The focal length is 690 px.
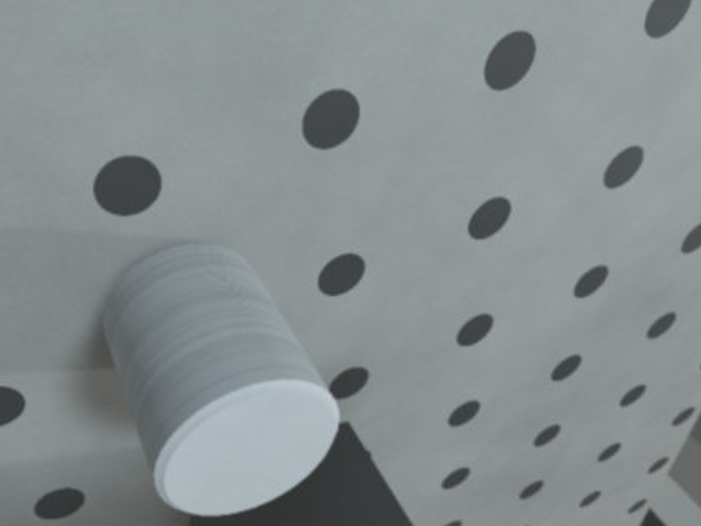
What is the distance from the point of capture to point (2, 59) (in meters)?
0.106

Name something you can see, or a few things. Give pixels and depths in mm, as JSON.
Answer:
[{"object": "cylinder", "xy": [215, 382], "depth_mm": 114}]

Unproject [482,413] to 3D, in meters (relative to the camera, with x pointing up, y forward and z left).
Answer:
(-0.055, 0.249, -0.047)

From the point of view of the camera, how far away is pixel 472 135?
0.540ft

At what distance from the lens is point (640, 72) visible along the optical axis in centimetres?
17.9

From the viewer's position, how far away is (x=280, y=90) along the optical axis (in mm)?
133

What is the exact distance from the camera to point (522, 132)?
0.564 feet

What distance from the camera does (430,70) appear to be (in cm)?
14.8

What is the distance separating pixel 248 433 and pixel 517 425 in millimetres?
173

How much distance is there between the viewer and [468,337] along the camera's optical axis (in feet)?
0.705

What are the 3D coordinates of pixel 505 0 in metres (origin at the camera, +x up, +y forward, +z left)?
(0.053, 0.147, -0.031)

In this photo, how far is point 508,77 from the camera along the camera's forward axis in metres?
0.159
